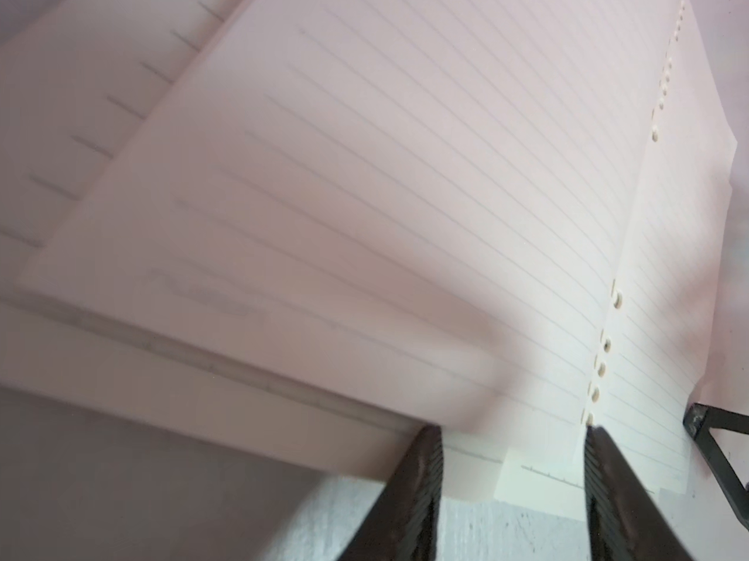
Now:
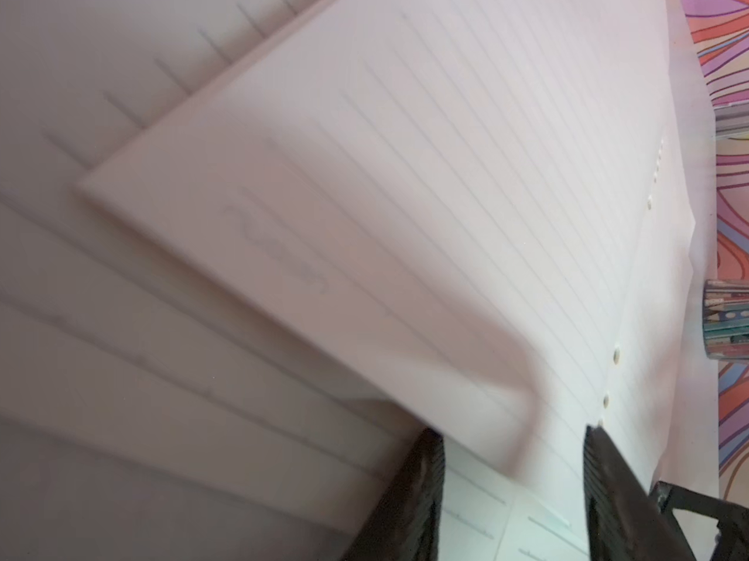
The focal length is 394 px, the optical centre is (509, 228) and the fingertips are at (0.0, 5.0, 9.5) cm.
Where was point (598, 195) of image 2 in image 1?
[579, 136]
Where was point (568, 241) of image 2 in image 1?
[543, 187]
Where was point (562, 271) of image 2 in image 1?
[537, 216]
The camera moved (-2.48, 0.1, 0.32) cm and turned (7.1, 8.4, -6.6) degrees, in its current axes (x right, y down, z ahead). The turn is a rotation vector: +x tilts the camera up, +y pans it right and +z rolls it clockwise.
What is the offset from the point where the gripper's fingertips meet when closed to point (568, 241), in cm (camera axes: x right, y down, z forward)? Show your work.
Match in image 1: (543, 187)
Lens distortion: small
Corrected for the turn = (543, 187) rotated by (-7.1, -8.4, 6.6) degrees = (487, 237)
Parallax in x = 487 - 568 = -81 px
Pixels from centre = 487 - 509 = -22 px
Depth = (focal length * move right - pixels from centre * move ahead) / parallax = (394 * (-2.48) - (-22) * 0.32) / (-81) = (-977.12 - (-7.04)) / (-81) = -970.08 / (-81) = 12.0 cm
Right of the camera = (x - centre x) * depth / focal length = (568 - 509) * 12.0 / 394 = 1.8 cm
Down from the camera = (y - centre y) * depth / focal length = (241 - 228) * 12.0 / 394 = 0.4 cm
From the fingertips = (right, down, depth) - fingertips = (1.8, 0.4, 12.0) - (0.0, 5.0, 9.5) = (1.8, -4.6, 2.5) cm
Between the fingers? no
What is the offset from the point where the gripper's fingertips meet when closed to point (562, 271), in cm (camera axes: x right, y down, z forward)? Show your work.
Match in image 1: (537, 216)
Lens distortion: small
Corrected for the turn = (537, 216) rotated by (-7.1, -8.4, 6.6) degrees = (478, 265)
Parallax in x = 478 - 562 = -84 px
Pixels from centre = 478 - 509 = -31 px
Depth = (focal length * move right - pixels from centre * move ahead) / parallax = (394 * (-2.48) - (-31) * 0.32) / (-84) = (-977.12 - (-9.92)) / (-84) = -967.2 / (-84) = 11.5 cm
Right of the camera = (x - centre x) * depth / focal length = (562 - 509) * 11.5 / 394 = 1.5 cm
Down from the camera = (y - centre y) * depth / focal length = (271 - 228) * 11.5 / 394 = 1.3 cm
From the fingertips = (right, down, depth) - fingertips = (1.5, 1.3, 11.5) - (0.0, 5.0, 9.5) = (1.5, -3.7, 2.0) cm
Between the fingers? no
